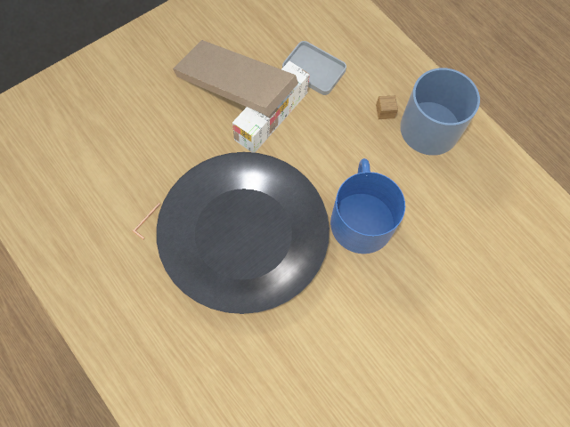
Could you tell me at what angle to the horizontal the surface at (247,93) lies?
20 degrees

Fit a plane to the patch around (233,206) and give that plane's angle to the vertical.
90 degrees

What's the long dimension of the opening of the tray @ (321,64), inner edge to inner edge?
0.08 m

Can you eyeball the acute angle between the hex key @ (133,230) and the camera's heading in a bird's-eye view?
33 degrees

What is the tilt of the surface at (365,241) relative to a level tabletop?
89 degrees

